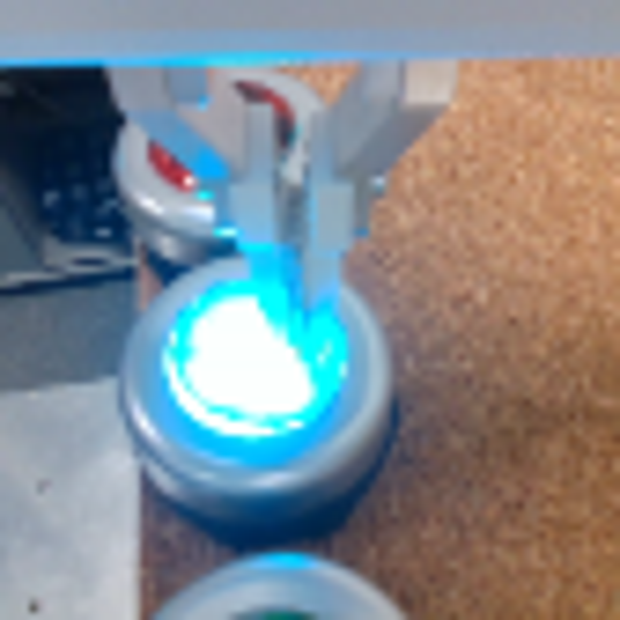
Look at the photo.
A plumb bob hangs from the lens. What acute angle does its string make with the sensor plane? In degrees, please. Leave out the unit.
57

